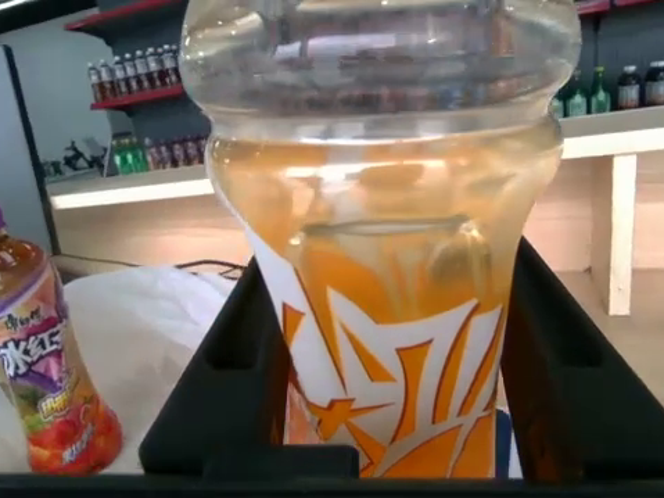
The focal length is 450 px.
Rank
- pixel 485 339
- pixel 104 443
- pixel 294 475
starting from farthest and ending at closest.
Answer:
pixel 104 443, pixel 485 339, pixel 294 475

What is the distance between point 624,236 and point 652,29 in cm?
159.4

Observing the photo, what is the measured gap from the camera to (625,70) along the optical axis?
1.576 meters

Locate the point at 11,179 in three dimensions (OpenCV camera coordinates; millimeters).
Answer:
(-433, -94, 637)

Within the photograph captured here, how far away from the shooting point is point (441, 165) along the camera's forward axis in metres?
0.069

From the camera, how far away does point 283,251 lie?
0.075 metres

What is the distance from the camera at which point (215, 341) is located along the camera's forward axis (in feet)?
0.283

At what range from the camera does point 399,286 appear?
0.073 m

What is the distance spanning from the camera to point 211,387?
0.253 ft

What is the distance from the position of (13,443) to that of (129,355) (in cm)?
10.5

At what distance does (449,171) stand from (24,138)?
0.721 metres

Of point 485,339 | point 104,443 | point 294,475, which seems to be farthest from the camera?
point 104,443

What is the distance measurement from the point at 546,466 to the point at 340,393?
0.037 metres

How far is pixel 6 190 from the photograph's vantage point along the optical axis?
25.23 inches

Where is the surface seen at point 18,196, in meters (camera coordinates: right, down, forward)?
(-0.426, -0.071, 0.639)

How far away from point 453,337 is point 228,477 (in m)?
0.042

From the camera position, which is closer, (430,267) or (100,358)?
(430,267)

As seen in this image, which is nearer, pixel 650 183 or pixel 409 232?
pixel 409 232

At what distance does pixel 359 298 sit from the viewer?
75mm

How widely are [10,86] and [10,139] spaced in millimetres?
68

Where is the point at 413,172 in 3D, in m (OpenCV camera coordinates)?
(0.012, -0.011, 0.068)

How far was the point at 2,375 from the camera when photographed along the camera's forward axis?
1.066 ft
